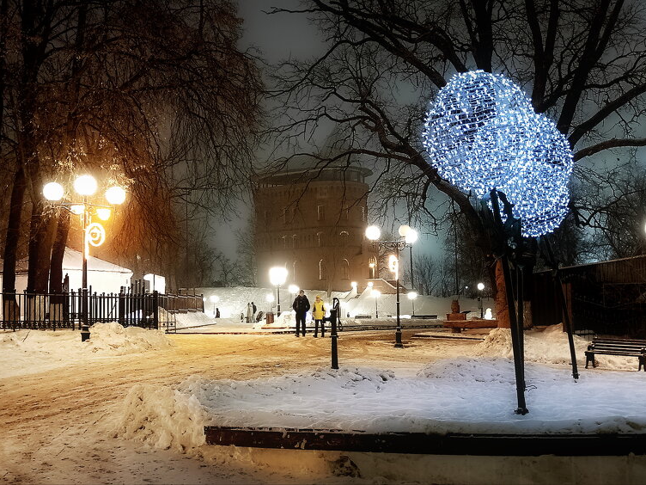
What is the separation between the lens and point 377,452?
662cm

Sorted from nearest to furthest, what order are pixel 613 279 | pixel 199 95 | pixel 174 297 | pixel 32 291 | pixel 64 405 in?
pixel 64 405 < pixel 199 95 < pixel 32 291 < pixel 613 279 < pixel 174 297

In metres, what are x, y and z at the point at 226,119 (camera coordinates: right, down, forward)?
(-2.58, -3.29, 19.01)

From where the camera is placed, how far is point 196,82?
62.8ft

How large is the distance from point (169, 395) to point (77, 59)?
15503mm

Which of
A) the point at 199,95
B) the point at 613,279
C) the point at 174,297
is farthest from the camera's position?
the point at 174,297

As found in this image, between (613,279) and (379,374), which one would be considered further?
(613,279)

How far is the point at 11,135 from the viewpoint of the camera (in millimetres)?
23800

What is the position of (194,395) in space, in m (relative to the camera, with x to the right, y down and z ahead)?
(-1.55, 1.84, 8.57)

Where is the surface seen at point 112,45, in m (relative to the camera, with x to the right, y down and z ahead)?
(-5.72, -5.35, 19.26)

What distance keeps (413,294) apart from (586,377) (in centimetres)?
4580

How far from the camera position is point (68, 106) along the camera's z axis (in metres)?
19.8

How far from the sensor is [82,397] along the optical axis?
1088 cm

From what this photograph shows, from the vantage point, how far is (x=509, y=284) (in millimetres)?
7786

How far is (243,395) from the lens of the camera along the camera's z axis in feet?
30.2

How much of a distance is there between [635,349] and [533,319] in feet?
57.1

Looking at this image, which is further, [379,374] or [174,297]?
[174,297]

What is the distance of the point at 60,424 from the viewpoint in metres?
8.78

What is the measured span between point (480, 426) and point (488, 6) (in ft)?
54.4

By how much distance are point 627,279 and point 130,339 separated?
19796 mm

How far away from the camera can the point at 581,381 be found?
11.5 m

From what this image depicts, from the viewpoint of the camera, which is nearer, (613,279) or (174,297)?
(613,279)

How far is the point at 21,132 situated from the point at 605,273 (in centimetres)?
2301
